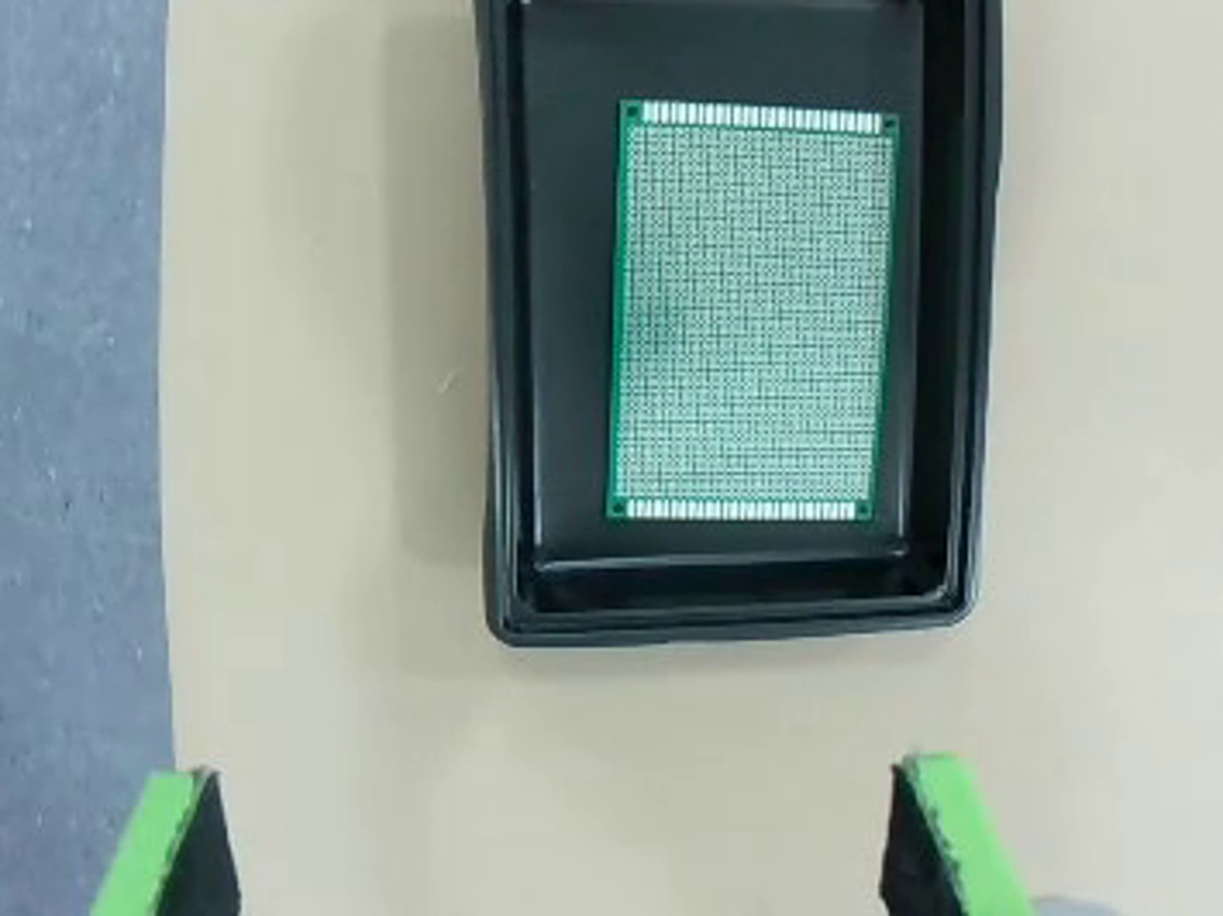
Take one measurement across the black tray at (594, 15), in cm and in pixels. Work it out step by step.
Actual span ≈ 13.2 cm
Opposite edges: (490, 285), (987, 285)
Span in the image = 987 - 490 = 497 px
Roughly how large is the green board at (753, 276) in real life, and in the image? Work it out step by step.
Actual span ≈ 11.8 cm
Opposite edges: (744, 519), (760, 110)
Span in the image = √((760 - 744)² + (519 - 110)²) = 409 px
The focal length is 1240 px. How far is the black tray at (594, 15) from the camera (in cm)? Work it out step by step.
Distance from the camera = focal length × actual span / span in the image = 1240 × 13.2 / 497 = 32.9 cm
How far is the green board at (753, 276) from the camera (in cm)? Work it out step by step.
Distance from the camera = focal length × actual span / span in the image = 1240 × 11.8 / 409 = 35.8 cm
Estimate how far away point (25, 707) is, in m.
1.31
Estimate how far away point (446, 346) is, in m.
0.35
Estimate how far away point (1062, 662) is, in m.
0.38
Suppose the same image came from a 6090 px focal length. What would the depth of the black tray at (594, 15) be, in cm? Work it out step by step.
Distance from the camera = focal length × actual span / span in the image = 6090 × 13.2 / 497 = 161.7 cm
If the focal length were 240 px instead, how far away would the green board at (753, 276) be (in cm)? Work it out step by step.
Distance from the camera = focal length × actual span / span in the image = 240 × 11.8 / 409 = 6.9 cm
